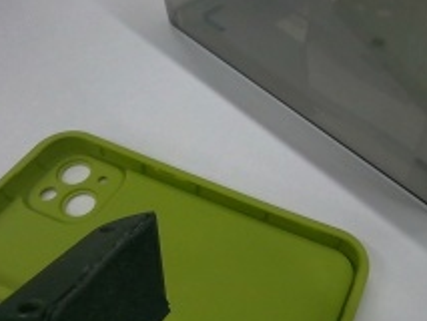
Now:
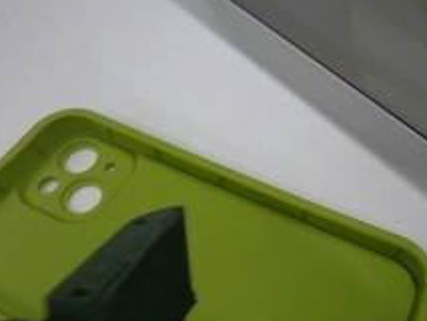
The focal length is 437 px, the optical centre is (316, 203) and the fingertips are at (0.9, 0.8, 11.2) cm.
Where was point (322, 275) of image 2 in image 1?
[279, 263]
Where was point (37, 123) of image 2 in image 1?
[39, 143]
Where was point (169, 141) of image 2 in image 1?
[153, 157]
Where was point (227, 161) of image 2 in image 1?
[202, 174]
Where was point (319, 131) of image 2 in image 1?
[278, 153]
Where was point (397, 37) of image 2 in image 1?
[344, 78]
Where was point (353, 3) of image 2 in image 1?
[308, 50]
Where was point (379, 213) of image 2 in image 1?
[326, 215]
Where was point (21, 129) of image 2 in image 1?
[24, 148]
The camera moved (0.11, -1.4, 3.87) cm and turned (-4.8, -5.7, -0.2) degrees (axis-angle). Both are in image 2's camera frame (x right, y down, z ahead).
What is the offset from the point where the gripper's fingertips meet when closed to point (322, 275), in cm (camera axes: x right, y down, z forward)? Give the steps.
In image 1: (279, 263)
Lens distortion: small
Corrected for the turn = (279, 263) rotated by (4.8, 5.7, 0.2) degrees = (323, 226)
Shift in y = 226 − 275 = -49 px
Pixels from centre = 226 − 203 = 23 px
Depth = (focal length × move down − pixels from centre × move ahead) ÷ shift = (437 × (-1.4) − 23 × 3.87) ÷ (-49) = (-611.8 − 89.01) ÷ (-49) = -700.81 ÷ (-49) = 14.3 cm
Right of the camera = (x − centre x) × depth ÷ focal length = (322 − 316) × 14.3 ÷ 437 = 0.2 cm
Down from the camera = (y − centre y) × depth ÷ focal length = (275 − 203) × 14.3 ÷ 437 = 2.4 cm
Offset = (right, down, depth) − fingertips = (0.2, 2.4, 14.3) − (0.9, 0.8, 11.2) = (-0.7, 1.6, 3.1) cm
Between the fingers? no
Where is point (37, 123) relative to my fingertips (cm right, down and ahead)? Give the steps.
In image 1: (39, 143)
Lens distortion: small
Corrected for the turn = (39, 143) rotated by (4.8, 5.7, 0.2) degrees = (93, 109)
Shift in x = 93 − 37 = 56 px
Pixels from centre = 93 − 316 = -223 px
Depth = (focal length × move right − pixels from centre × move ahead) ÷ shift = (437 × 0.11 − (-223) × 3.87) ÷ 56 = (48.07 − (-863.01)) ÷ 56 = 911.08 ÷ 56 = 16.3 cm
Right of the camera ≈ -10.6 cm
Down from the camera ≈ -3.0 cm
Offset = (right, down, depth) − fingertips = (-10.6, -3.0, 16.3) − (0.9, 0.8, 11.2) = (-11.5, -3.8, 5.1) cm
Between the fingers? no
